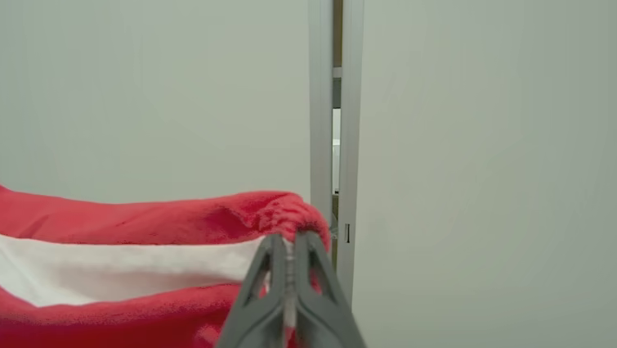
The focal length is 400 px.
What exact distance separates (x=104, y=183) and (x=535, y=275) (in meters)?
0.823

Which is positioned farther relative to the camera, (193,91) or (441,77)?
(193,91)

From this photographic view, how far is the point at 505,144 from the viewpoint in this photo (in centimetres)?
61.7

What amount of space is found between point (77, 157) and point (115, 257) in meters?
0.830

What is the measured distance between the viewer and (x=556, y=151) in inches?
23.64

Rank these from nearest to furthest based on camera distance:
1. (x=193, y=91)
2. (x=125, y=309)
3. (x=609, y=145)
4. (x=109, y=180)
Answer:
1. (x=125, y=309)
2. (x=609, y=145)
3. (x=193, y=91)
4. (x=109, y=180)

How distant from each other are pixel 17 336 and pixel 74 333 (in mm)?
26

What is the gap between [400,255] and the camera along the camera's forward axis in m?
0.684

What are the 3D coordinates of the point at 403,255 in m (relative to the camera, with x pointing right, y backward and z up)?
(0.160, -0.683, -0.138)

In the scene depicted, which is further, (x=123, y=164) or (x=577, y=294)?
(x=123, y=164)

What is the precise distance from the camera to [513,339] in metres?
0.652

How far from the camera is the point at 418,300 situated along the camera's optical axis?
0.686 m

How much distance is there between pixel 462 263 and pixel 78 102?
796 millimetres

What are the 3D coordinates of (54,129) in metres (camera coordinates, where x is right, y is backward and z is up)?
(-0.553, -0.847, 0.098)

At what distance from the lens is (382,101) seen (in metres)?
0.656

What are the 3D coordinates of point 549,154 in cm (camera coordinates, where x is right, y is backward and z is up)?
(34.4, -60.3, 2.7)

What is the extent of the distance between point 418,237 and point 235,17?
47.2cm

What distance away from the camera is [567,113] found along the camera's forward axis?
1.937 ft

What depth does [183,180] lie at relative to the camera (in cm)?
77.4

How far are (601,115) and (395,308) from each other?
41.5cm

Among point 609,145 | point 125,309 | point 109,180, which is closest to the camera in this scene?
point 125,309

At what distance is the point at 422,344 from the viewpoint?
697 mm

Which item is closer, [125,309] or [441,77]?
[125,309]
